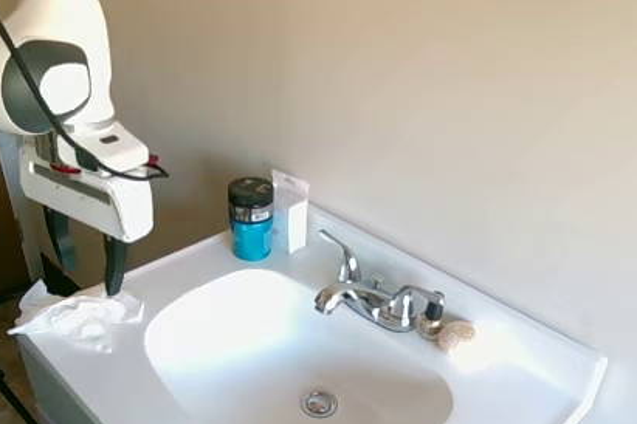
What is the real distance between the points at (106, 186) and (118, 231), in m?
0.055
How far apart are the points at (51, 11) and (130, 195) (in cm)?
19.1
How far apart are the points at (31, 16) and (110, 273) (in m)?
0.293
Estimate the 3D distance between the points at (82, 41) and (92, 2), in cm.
4.3
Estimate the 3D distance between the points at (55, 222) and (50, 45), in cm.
26.5
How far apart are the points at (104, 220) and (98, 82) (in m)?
0.149
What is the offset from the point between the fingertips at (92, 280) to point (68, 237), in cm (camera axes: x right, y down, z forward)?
-2.8, -5.6, -0.4
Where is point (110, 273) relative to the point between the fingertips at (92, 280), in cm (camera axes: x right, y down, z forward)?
4.0, -1.0, -5.1
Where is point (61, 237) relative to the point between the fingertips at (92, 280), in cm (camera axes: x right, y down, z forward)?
-3.4, -5.5, -1.4
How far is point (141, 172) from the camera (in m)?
0.671
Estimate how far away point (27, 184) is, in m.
0.749
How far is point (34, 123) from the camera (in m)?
0.553
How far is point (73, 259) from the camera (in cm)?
79.2
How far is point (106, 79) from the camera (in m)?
0.644
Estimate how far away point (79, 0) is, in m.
0.590
